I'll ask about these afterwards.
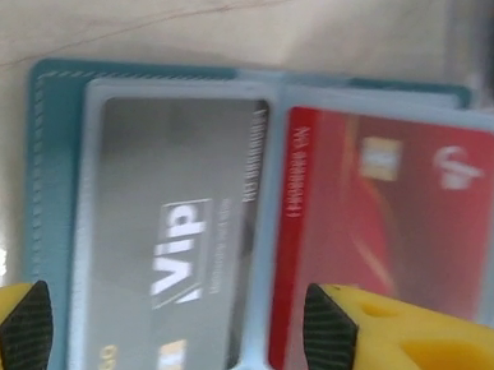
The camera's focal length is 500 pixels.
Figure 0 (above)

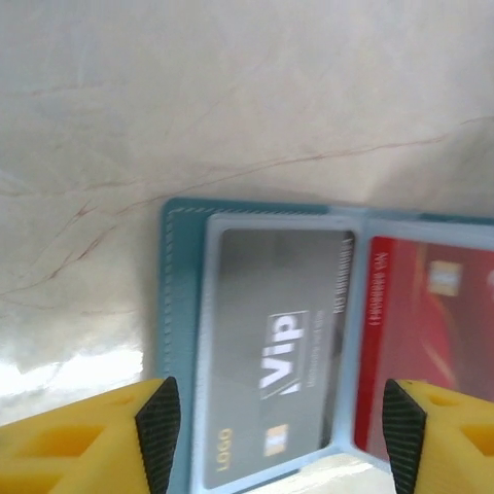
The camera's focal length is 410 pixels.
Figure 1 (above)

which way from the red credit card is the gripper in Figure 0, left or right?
left

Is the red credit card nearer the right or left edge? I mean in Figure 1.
right

